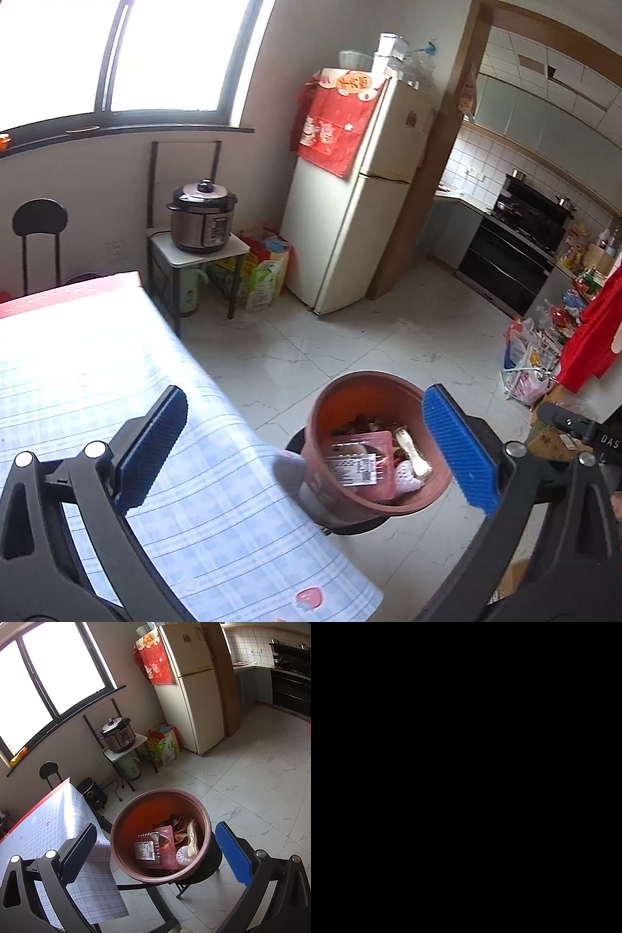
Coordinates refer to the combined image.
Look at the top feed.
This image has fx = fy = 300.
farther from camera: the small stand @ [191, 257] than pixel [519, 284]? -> No.
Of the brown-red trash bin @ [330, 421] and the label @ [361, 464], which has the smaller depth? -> The label.
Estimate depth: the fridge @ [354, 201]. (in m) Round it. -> 1.34 m.
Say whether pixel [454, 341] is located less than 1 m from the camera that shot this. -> No.
